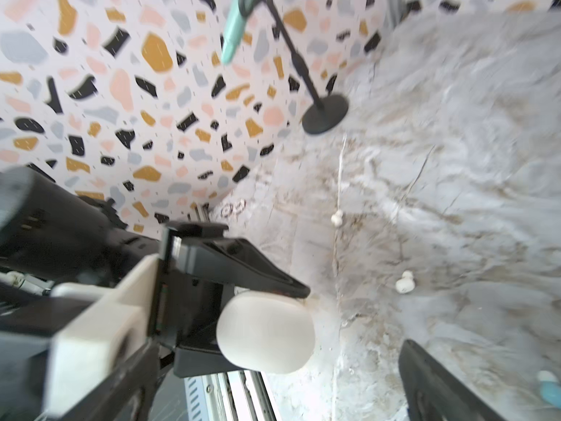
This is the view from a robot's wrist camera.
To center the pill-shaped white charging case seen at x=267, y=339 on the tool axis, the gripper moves 0.8 centimeters to the left and 3.3 centimeters down.
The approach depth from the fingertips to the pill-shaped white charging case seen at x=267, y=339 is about 3.2 centimeters.
